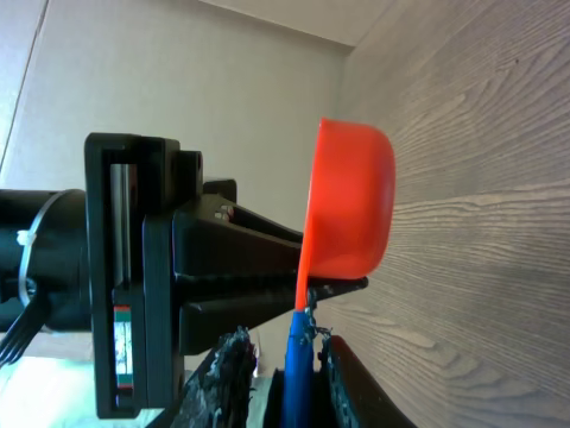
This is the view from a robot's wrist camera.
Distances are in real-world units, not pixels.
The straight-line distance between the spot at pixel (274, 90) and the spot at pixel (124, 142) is 75.4 cm.
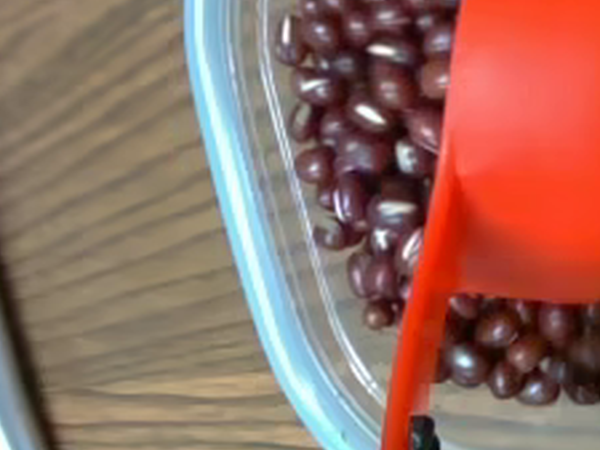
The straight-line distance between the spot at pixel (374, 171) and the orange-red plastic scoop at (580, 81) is 4.2 cm.
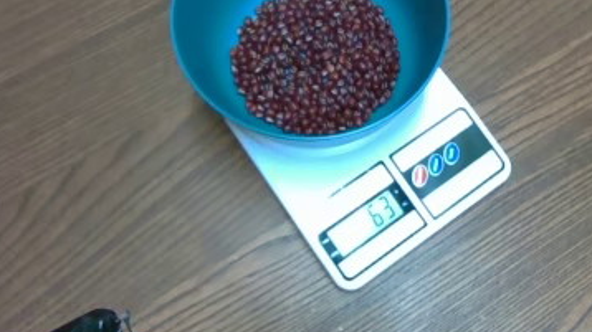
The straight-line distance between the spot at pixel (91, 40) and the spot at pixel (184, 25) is 14.4 cm.
